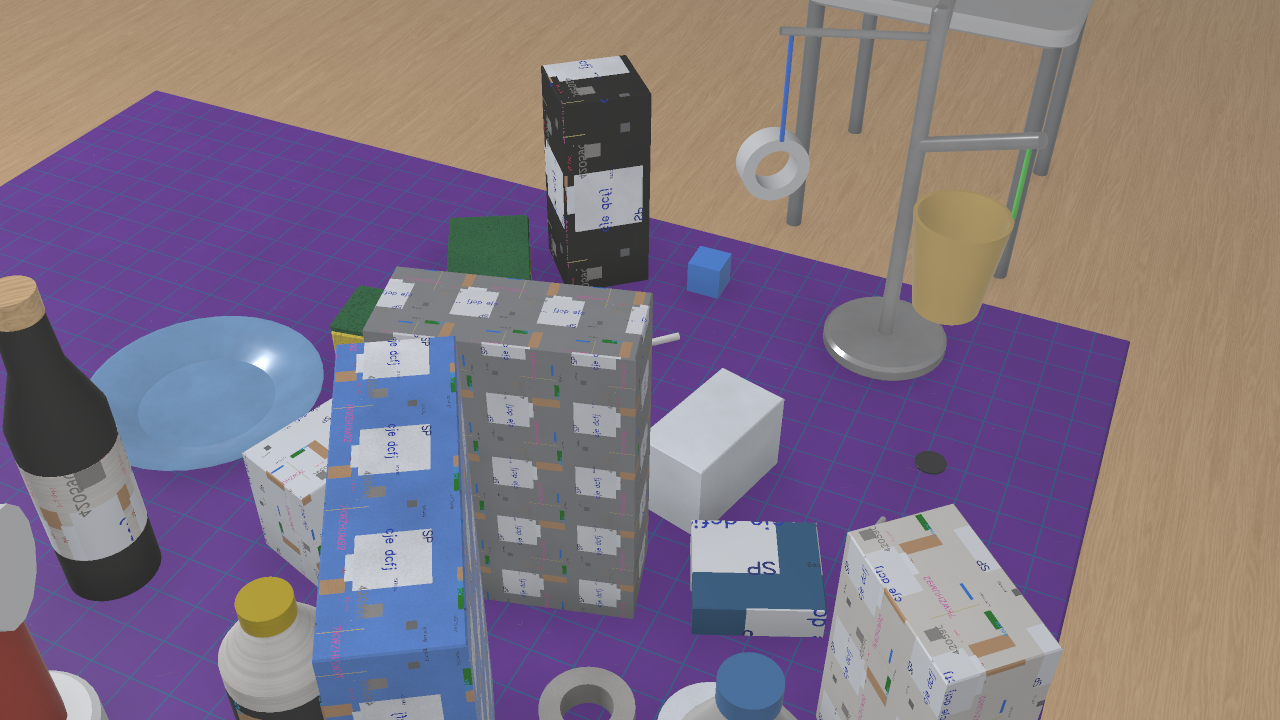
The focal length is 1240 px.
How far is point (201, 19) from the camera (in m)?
2.944
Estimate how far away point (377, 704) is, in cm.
46.8
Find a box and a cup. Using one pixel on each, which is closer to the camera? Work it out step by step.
Box: pixel (932, 629), depth ≈ 59.8 cm
Cup: pixel (953, 263), depth ≈ 86.2 cm
Comparison: 59.8 < 86.2
Answer: box
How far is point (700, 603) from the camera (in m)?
0.784
